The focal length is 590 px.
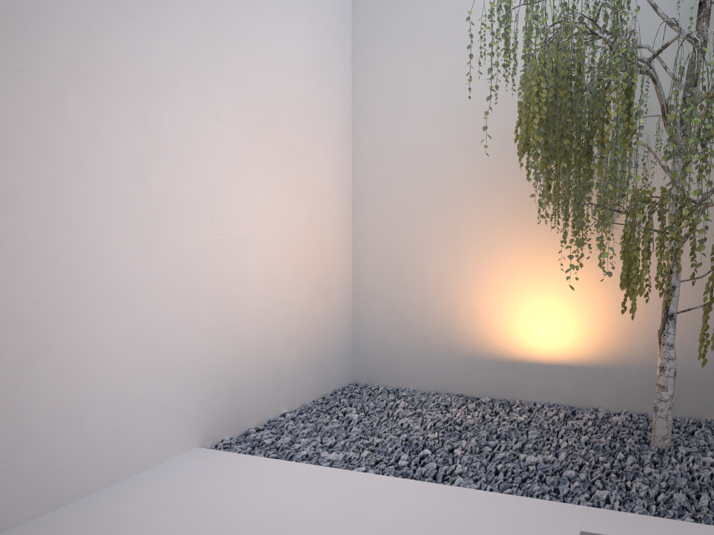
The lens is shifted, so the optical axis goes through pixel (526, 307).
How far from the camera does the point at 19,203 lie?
7.28 feet

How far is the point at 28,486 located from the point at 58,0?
1.92 metres

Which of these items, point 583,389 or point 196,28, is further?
point 583,389

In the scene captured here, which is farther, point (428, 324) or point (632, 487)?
point (428, 324)

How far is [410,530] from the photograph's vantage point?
7.62 ft

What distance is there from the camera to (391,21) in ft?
13.4

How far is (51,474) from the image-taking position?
2.41 meters

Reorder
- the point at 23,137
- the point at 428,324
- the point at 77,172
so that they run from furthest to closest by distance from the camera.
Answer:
the point at 428,324
the point at 77,172
the point at 23,137

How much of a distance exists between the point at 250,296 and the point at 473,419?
1.55 m

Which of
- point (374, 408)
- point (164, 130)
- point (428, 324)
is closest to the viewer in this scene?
point (164, 130)

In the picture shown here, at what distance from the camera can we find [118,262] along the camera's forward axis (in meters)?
2.62

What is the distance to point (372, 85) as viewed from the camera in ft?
13.7

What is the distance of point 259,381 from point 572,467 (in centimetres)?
196

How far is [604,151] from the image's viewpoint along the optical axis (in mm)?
2285

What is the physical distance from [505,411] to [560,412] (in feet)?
1.21

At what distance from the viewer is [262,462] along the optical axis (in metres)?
2.95

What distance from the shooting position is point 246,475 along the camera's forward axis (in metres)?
2.80

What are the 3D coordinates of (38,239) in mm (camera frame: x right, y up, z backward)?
(-1897, 263, -2294)

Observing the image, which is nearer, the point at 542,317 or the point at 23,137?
the point at 23,137

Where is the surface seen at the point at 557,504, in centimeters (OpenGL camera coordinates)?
(17, -86, -256)

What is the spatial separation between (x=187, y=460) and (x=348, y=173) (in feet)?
7.29

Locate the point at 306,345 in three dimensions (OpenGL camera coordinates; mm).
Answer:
(-1449, -257, -3954)

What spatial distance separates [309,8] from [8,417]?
9.26ft
